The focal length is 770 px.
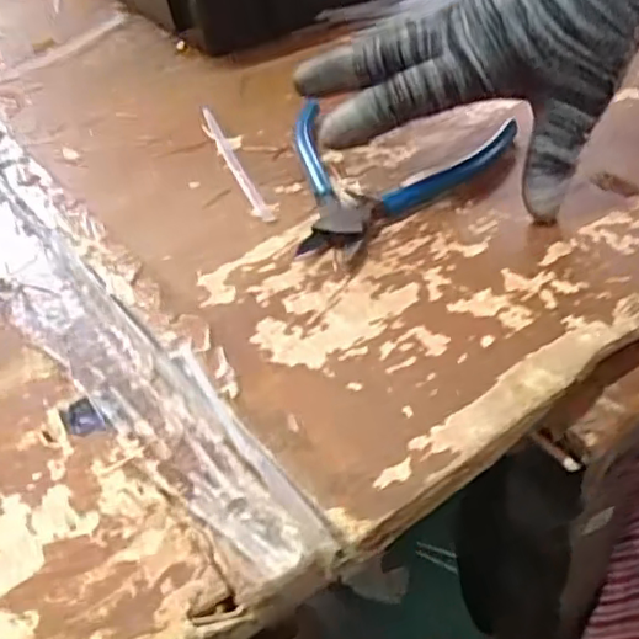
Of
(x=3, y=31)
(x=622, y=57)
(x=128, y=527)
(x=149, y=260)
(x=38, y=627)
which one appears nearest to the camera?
(x=38, y=627)

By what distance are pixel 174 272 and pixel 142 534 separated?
0.145 m

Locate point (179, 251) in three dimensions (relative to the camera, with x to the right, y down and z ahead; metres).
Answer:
(-0.063, -0.031, 0.363)

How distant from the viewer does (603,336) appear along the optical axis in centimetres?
28.5

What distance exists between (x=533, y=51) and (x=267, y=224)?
0.467ft

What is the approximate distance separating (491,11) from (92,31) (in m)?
0.366

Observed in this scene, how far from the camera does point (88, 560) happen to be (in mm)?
226

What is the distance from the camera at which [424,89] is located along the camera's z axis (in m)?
0.342

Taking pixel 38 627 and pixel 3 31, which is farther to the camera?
pixel 3 31

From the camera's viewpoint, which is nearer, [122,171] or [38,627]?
[38,627]

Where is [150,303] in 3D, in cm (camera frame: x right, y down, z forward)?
(-7.0, -0.7, 33.1)

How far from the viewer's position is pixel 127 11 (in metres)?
0.633

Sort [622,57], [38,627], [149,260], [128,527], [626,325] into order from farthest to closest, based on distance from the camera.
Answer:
[149,260]
[622,57]
[626,325]
[128,527]
[38,627]

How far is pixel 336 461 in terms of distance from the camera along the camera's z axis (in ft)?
0.829

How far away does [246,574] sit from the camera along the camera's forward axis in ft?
0.701

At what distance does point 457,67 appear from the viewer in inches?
13.35

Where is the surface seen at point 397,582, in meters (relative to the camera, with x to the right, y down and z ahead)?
(0.027, 0.092, 0.263)

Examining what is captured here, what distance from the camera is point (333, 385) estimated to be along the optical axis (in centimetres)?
28.2

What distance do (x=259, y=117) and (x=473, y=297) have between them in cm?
21.1

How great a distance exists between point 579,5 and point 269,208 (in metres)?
0.167

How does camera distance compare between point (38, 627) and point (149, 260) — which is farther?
point (149, 260)

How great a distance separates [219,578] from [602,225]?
0.760ft

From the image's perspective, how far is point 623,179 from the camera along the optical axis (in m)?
0.373
